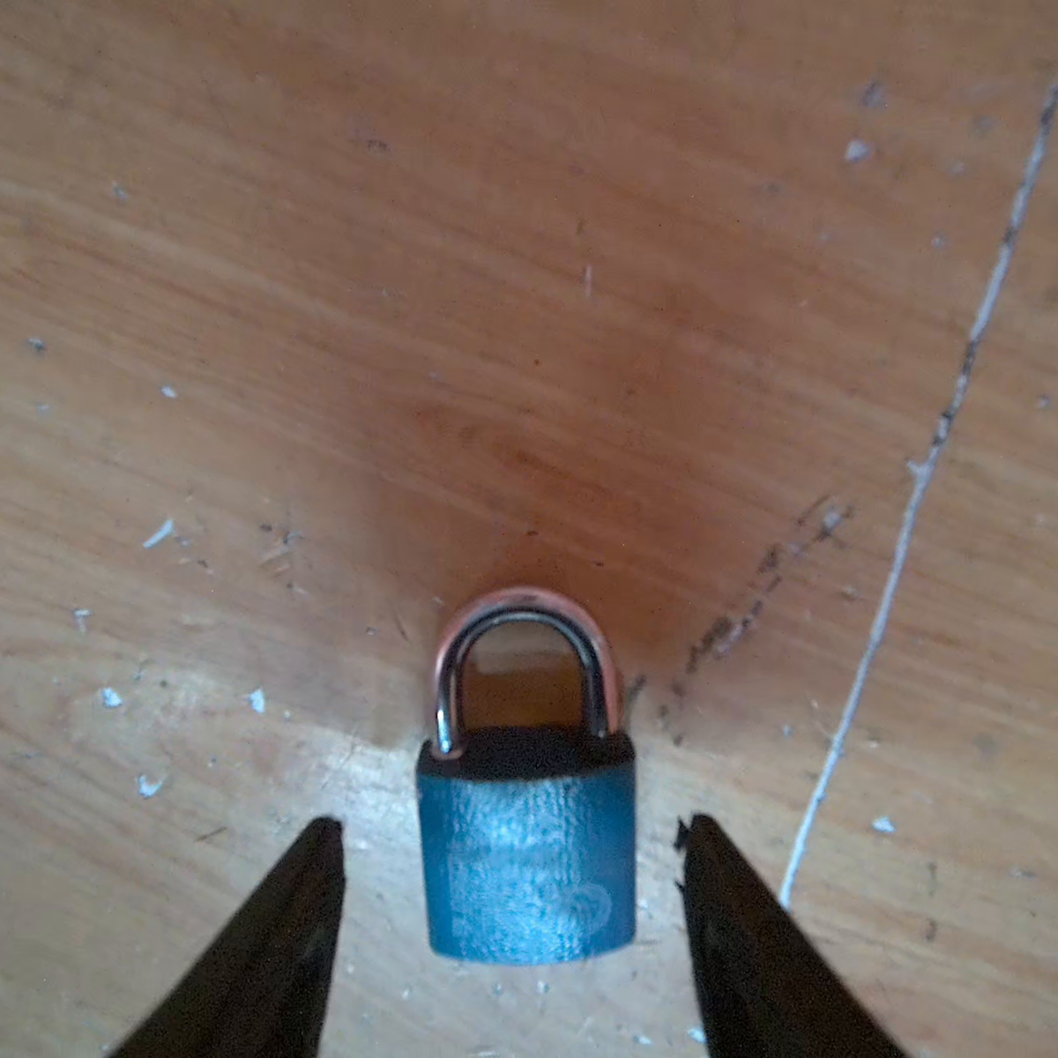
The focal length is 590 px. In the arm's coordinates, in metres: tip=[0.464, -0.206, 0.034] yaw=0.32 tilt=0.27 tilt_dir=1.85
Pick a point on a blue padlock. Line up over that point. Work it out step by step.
Blue padlock: pixel (526, 852)
Where the gripper would land: (501, 836)
Error right in the image ≈ 0.004 m
Error up in the image ≈ -0.003 m
Image right, in the arm's axes = (cos(yaw), sin(yaw)) = (cos(0.32), sin(0.32)) = (0.949, 0.315)
Image up, in the arm's axes = (-sin(yaw), cos(yaw)) = (-0.315, 0.949)
Move = error right × image right + error up × image up = 0.004 × (0.949, 0.315) + (-0.003) × (-0.315, 0.949) = (0.005, -0.002) m
New position = tip + move = (0.464, -0.206) + (0.005, -0.002) = (0.469, -0.208) m
Length of the move = √(0.005² + (-0.002)²) = 0.005 m
Already lined up (within 0.02 m)? 0.005 < 0.02, so yes
